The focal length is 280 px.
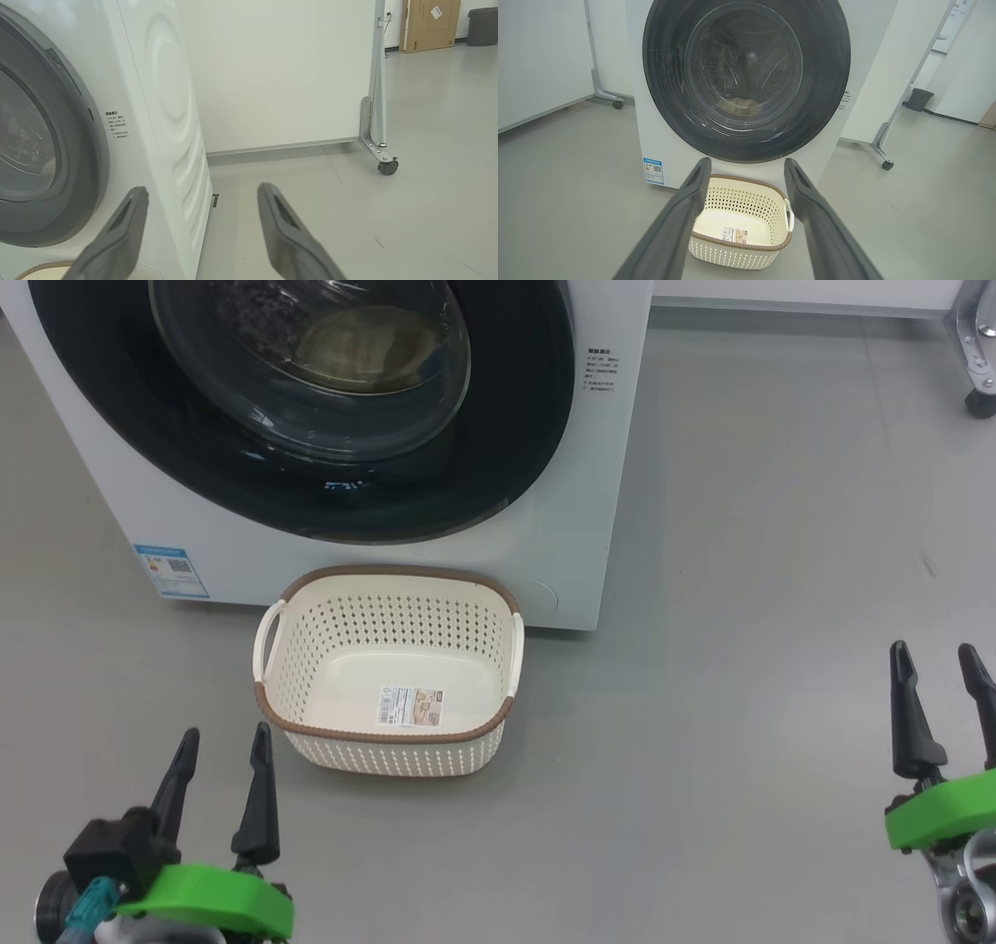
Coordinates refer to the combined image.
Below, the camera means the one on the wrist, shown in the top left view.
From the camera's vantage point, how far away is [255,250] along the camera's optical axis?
29.46 inches

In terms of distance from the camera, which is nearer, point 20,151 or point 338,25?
point 20,151

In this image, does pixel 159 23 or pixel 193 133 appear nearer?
pixel 159 23

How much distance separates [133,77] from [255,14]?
0.67 meters

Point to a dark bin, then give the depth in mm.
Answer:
(486,26), 2869 mm

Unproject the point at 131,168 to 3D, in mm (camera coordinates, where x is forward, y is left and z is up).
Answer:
(456, 203, -50)

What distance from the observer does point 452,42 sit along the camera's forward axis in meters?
2.85

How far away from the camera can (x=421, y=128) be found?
133.8cm

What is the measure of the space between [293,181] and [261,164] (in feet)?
0.61

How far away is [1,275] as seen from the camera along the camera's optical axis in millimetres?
593

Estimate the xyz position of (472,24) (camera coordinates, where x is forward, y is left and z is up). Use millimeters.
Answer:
(2946, -2083, 1081)

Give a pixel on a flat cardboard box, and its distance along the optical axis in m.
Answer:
(433, 6), 2.696 m

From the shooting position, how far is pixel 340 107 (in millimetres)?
1123

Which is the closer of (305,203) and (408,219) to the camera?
(408,219)

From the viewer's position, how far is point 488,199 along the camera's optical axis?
0.86 metres

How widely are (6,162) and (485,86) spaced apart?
2217 millimetres

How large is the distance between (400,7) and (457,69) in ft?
3.03

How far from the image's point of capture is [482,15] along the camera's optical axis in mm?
2860

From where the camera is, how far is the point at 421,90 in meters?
1.81
